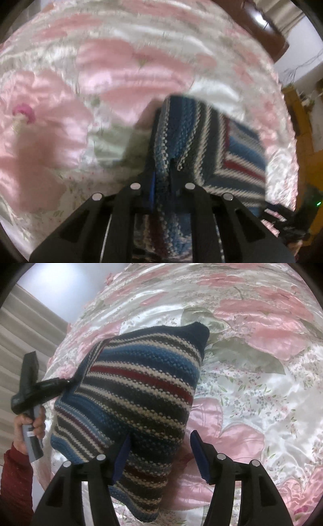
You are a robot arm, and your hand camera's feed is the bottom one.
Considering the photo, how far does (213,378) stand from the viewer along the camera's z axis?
0.561 feet

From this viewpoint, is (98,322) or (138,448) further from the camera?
(98,322)

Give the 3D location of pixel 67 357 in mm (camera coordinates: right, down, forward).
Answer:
(-378, -174, 373)

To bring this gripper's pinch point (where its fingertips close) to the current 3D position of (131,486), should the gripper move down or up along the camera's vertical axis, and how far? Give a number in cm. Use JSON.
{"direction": "down", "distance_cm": 5.4}

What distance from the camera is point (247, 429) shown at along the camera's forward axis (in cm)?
13.1

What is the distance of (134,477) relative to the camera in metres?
0.108

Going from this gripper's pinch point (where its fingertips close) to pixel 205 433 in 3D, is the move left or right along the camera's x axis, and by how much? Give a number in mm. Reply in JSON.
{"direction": "right", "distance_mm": 59}

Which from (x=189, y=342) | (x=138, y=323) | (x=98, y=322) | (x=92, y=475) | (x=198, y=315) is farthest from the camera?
(x=98, y=322)

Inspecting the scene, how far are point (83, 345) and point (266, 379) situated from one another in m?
0.502

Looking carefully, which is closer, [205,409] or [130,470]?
[130,470]

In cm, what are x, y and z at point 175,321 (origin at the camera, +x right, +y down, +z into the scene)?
(3.0, -16.0, 21.2)

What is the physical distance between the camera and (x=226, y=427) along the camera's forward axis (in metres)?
0.146

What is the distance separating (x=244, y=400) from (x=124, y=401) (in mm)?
154

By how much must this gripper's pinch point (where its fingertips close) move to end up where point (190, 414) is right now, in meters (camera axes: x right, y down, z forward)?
(0.041, -0.017, 0.042)

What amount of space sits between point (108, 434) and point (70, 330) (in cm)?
77.0

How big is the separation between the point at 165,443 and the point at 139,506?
0.084 meters

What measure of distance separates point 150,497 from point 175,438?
0.073 meters

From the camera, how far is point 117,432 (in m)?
0.120

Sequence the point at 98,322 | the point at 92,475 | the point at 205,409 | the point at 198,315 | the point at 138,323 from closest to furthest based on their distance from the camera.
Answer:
the point at 92,475, the point at 205,409, the point at 198,315, the point at 138,323, the point at 98,322

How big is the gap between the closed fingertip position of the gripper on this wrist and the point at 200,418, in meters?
0.065

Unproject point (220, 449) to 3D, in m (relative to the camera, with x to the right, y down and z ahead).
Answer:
(0.077, 0.062, 0.139)

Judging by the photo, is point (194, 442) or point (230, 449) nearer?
point (194, 442)

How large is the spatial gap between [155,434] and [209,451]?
5.1 centimetres

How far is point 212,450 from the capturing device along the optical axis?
0.273ft

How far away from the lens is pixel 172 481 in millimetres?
140

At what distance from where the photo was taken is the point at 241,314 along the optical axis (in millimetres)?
160

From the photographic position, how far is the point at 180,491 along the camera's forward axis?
13.2 centimetres
